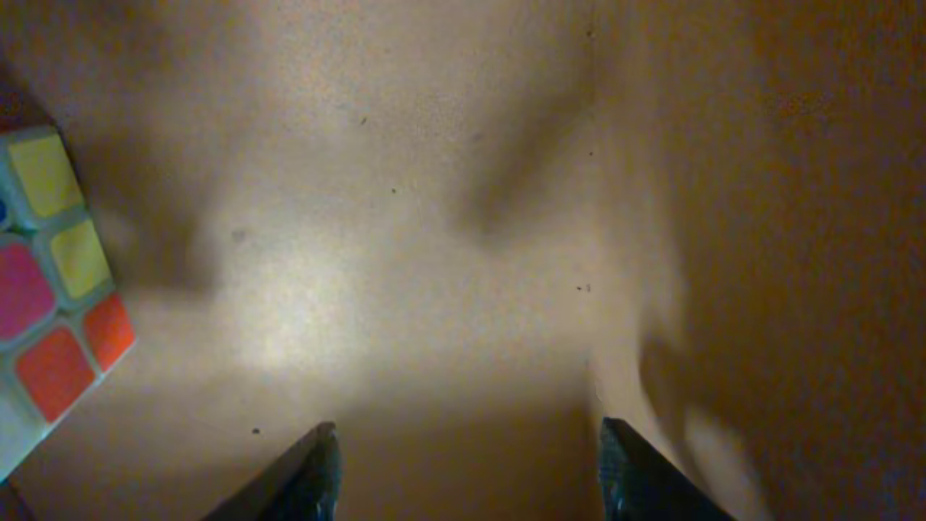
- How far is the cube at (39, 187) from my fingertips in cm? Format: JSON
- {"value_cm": 9.9}
